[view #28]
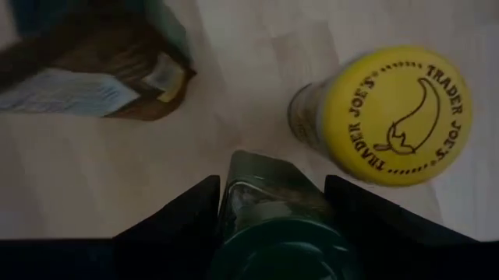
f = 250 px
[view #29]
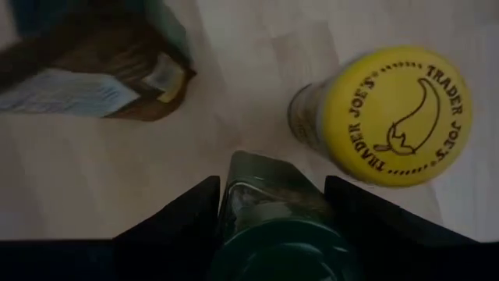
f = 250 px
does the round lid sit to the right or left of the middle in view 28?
right
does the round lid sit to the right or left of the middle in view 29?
right
